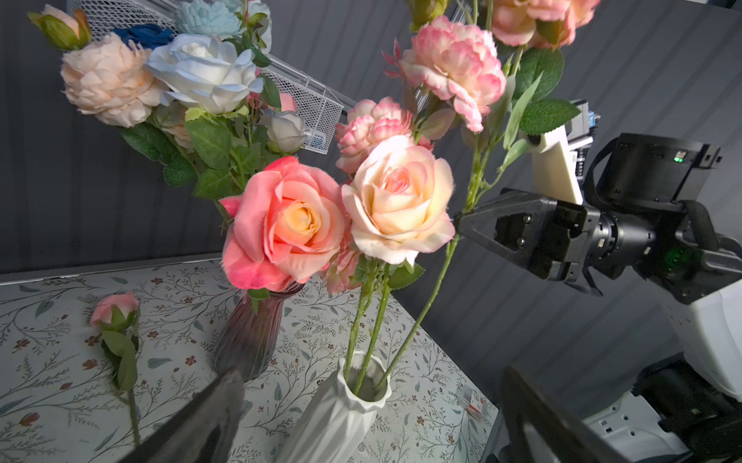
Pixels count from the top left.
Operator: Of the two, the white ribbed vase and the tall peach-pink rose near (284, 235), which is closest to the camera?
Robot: tall peach-pink rose
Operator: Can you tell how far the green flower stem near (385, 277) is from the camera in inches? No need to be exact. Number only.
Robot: 9
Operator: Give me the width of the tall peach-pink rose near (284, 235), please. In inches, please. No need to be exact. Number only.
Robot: 3
